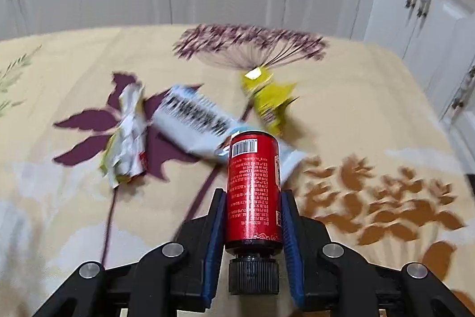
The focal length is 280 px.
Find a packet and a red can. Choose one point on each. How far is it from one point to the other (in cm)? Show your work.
Packet: at (125, 153), depth ~ 15.7 cm
Red can: at (252, 188), depth ~ 10.8 cm
Gap in the image plane ~ 8.0 cm
Depth gap = 15.7 - 10.8 = 4.9 cm
Straight-line distance = sqrt(gap in the image plane**2 + depth gap**2) = sqrt(8.0**2 + 4.9**2) = 9.4 cm
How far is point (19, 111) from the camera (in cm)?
20.1
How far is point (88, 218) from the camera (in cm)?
14.0
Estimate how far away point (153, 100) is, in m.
0.220
